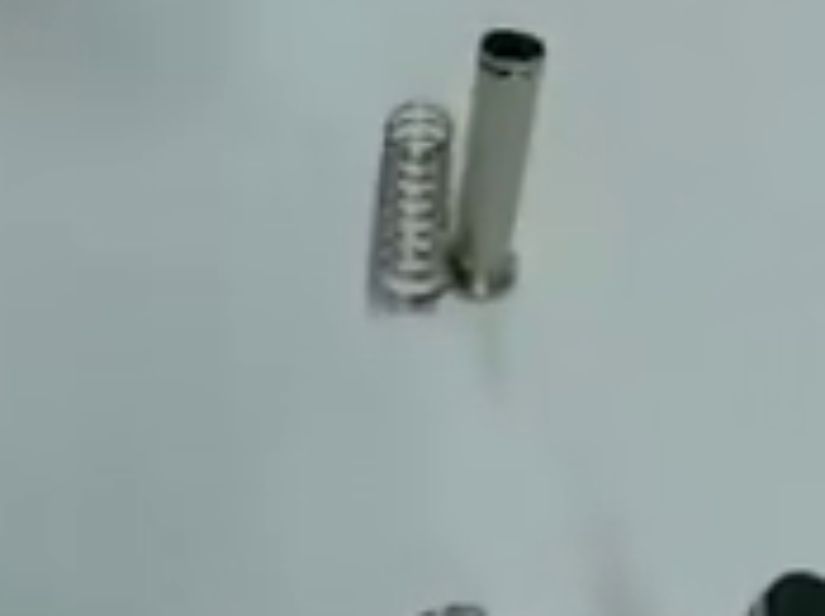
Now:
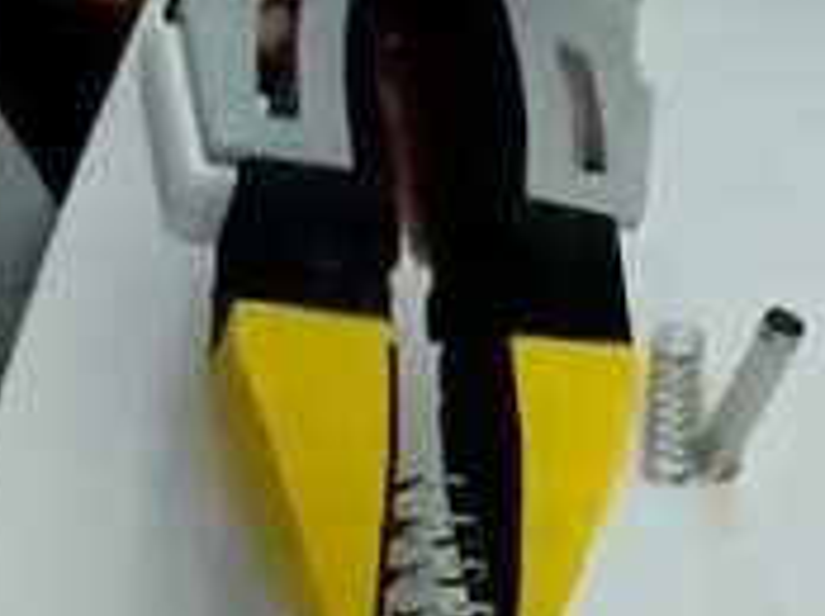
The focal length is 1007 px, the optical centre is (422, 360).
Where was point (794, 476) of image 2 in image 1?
[579, 280]
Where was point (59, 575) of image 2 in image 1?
out of view
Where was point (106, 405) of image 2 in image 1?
out of view
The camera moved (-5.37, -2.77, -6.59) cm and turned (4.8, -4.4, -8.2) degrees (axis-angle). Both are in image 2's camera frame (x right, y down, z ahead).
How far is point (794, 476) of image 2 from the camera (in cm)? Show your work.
Same point in image 1: (579, 280)
Lens distortion: too large to triangulate
Depth by eye ~ 28.1 cm
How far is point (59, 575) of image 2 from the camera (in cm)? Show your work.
Same point in image 1: out of view, so can't triangulate
Depth by eye ~ 23.3 cm
